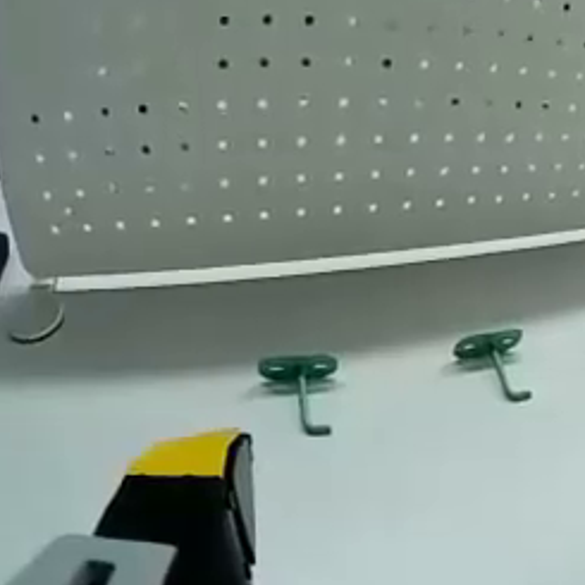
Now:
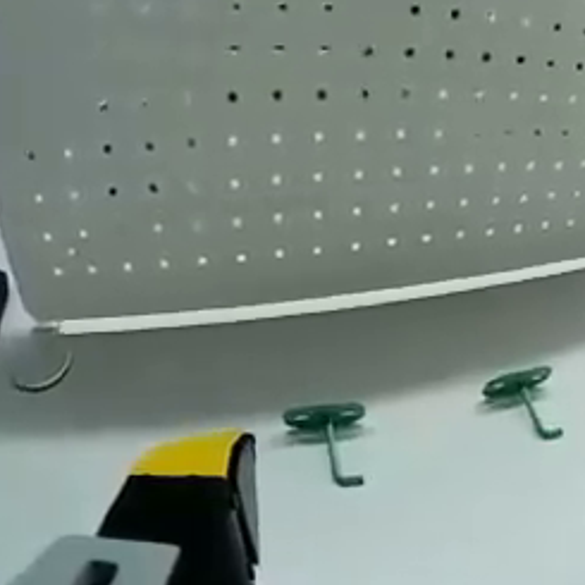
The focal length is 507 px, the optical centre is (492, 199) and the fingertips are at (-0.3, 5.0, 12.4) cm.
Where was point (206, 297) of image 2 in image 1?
[194, 256]
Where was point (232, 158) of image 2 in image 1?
[221, 122]
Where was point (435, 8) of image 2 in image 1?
out of view
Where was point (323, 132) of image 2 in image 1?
[308, 99]
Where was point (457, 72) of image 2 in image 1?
[442, 46]
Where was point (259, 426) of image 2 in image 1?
[238, 382]
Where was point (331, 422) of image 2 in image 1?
[303, 374]
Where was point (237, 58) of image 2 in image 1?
[228, 28]
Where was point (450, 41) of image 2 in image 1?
[437, 17]
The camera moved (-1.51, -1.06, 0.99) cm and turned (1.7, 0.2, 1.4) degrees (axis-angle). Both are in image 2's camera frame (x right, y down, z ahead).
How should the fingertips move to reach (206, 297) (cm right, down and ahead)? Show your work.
In image 1: (194, 256)
Lens distortion: too large to triangulate
Depth by eye ≈ 28.9 cm
Right of the camera ≈ -18.7 cm
Down from the camera ≈ 6.4 cm
From the fingertips = (right, down, depth) - fingertips = (-18.7, 6.4, 28.9) - (-0.3, 5.0, 12.4) = (-18.4, 1.4, 16.5) cm
Would closing now pinch that exact spot? no
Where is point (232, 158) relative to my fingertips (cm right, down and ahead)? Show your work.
In image 1: (221, 122)
Lens distortion: too large to triangulate
Depth by eye ≈ 26.4 cm
Right of the camera ≈ -15.0 cm
Down from the camera ≈ -2.4 cm
From the fingertips = (right, down, depth) - fingertips = (-15.0, -2.4, 26.4) - (-0.3, 5.0, 12.4) = (-14.7, -7.4, 14.0) cm
Would closing now pinch that exact spot? no
